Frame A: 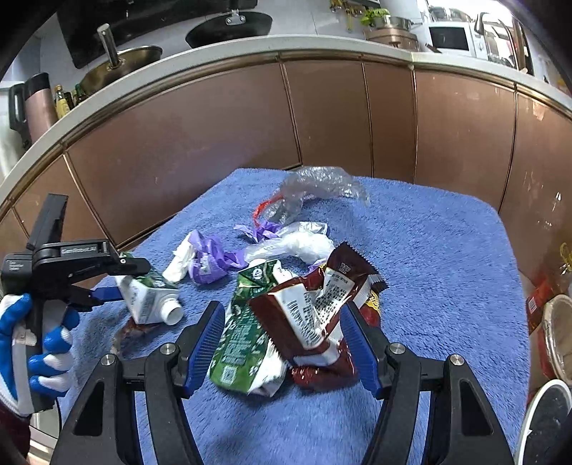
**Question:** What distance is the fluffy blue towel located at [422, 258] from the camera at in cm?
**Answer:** The fluffy blue towel located at [422, 258] sits about 21cm away.

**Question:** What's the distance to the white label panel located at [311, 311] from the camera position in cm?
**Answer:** Close to 13cm.

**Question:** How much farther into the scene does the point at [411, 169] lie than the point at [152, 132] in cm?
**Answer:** I'd say 46cm.

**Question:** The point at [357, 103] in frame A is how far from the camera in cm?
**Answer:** The point at [357, 103] in frame A sits about 56cm away.

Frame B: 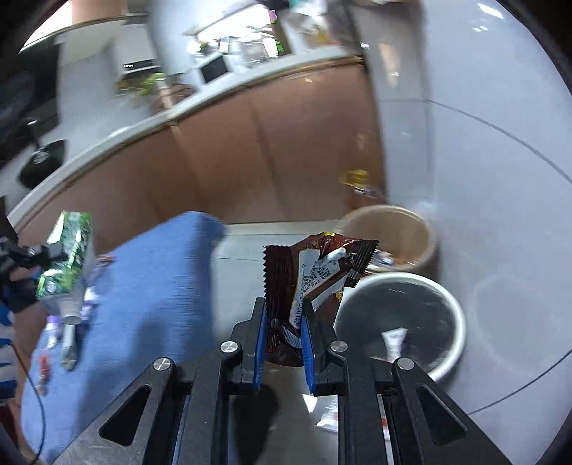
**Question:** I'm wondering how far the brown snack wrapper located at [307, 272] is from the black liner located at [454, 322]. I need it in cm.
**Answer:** They're about 35cm apart.

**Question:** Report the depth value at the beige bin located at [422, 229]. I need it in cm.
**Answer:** That's 54cm.

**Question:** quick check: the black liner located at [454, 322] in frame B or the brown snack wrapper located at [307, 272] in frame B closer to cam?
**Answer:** The brown snack wrapper is closer to the camera.

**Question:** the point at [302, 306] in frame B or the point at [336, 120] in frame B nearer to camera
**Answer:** That would be the point at [302, 306] in frame B.

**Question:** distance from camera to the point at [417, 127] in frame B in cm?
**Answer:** Looks like 45cm.

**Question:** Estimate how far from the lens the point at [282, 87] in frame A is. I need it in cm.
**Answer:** About 45cm from the camera.

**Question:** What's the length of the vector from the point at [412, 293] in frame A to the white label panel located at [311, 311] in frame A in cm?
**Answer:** 12cm

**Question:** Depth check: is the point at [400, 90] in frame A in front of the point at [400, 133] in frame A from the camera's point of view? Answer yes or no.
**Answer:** yes

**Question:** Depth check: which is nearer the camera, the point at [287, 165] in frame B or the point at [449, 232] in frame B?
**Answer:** Pretty sure it's the point at [449, 232] in frame B.

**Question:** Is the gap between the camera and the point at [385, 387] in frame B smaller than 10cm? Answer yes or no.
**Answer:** yes

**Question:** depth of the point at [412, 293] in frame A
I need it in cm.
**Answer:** Around 18cm.

